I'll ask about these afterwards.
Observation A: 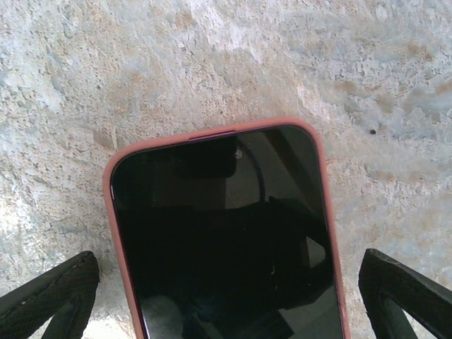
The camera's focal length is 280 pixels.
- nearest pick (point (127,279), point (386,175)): Point (127,279).
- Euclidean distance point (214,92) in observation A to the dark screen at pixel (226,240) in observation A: 5.2 cm.
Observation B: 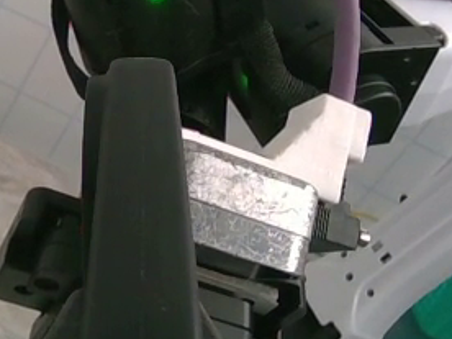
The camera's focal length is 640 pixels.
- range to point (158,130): 8.5 cm.
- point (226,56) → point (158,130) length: 17.3 cm.
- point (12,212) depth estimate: 60.8 cm.
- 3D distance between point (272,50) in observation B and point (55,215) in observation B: 11.2 cm.
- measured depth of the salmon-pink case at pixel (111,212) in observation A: 8.8 cm.
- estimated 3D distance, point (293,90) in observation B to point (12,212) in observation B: 42.6 cm.
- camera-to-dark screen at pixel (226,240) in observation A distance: 9.3 cm.
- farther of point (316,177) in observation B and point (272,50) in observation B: Point (272,50) in observation B.
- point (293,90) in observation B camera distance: 25.9 cm.
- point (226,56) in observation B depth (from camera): 25.4 cm.
